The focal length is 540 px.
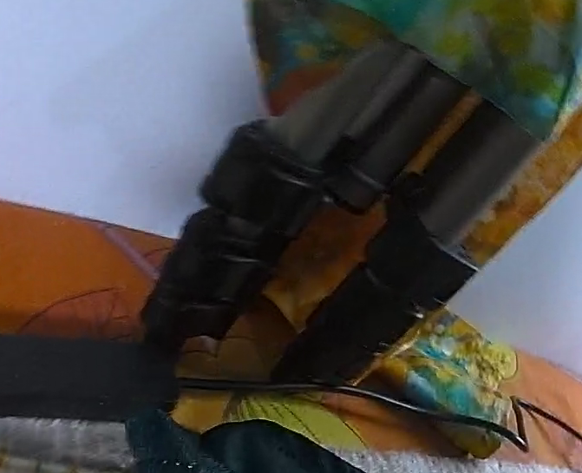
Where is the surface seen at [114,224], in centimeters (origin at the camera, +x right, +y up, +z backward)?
(-6.3, 0.6, -18.7)

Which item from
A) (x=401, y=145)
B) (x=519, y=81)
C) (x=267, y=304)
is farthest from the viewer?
(x=267, y=304)

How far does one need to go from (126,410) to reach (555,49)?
5.05 inches

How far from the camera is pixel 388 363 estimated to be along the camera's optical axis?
188 millimetres

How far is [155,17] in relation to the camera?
5.57 inches

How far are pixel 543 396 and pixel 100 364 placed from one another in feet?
0.790

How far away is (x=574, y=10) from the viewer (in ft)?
0.287

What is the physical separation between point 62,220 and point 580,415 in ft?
0.988

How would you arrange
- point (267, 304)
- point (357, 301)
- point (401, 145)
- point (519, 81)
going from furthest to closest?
1. point (267, 304)
2. point (357, 301)
3. point (401, 145)
4. point (519, 81)

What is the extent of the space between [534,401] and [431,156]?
18.7cm

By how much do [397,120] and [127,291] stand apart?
100 mm

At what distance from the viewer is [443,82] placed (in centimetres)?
11.0

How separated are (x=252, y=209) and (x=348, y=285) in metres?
0.041

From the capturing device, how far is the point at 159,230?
0.193m

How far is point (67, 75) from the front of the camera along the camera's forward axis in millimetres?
146

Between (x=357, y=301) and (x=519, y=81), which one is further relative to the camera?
(x=357, y=301)

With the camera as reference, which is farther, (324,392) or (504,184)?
(324,392)

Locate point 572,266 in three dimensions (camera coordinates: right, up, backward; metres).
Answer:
(0.142, -0.008, -0.244)

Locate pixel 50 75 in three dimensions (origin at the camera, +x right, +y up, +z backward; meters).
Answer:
(-0.070, 0.052, -0.145)

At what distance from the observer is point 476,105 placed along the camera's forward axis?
118 mm

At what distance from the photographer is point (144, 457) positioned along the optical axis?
0.110 meters

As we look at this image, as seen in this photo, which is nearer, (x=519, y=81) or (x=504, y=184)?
(x=519, y=81)

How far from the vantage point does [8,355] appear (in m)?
0.117
